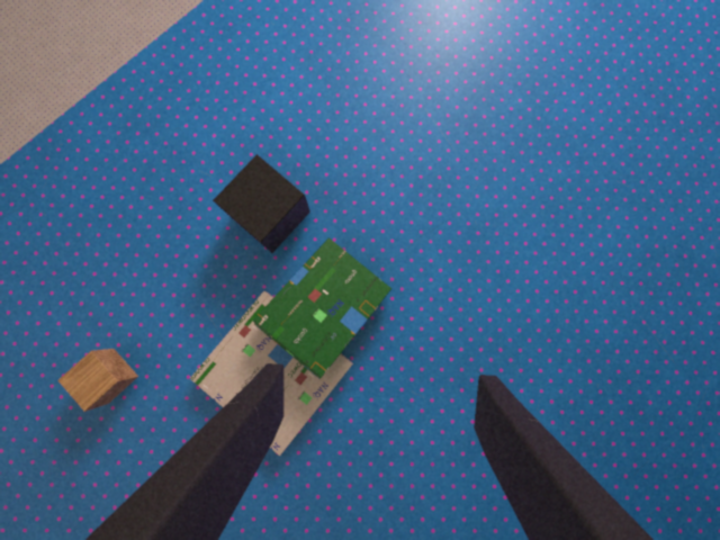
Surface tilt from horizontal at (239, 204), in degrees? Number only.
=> 0
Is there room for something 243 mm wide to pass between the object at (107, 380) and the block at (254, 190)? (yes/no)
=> No
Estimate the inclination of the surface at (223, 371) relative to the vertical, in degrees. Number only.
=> 90
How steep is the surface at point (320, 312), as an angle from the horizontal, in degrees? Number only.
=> 13
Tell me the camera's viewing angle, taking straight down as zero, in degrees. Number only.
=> 8
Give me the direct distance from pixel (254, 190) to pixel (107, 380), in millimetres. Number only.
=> 183
